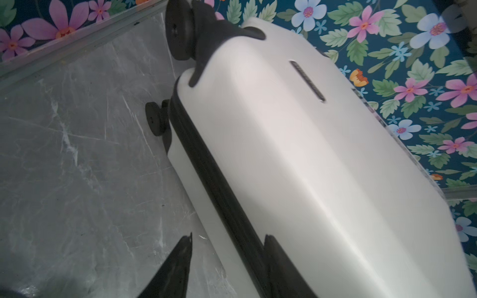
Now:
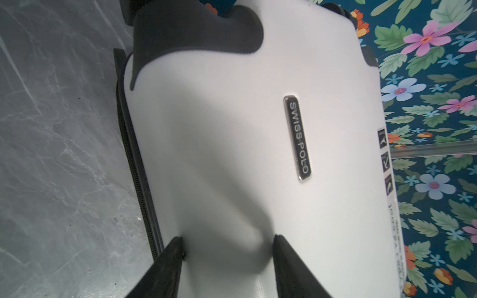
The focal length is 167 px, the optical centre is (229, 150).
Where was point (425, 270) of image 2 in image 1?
out of view
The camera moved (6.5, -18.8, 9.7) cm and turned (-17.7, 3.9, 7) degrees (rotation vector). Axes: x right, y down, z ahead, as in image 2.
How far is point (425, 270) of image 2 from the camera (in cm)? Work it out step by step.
Same point in image 1: out of view, so can't triangulate
Estimated depth ≈ 55.8 cm
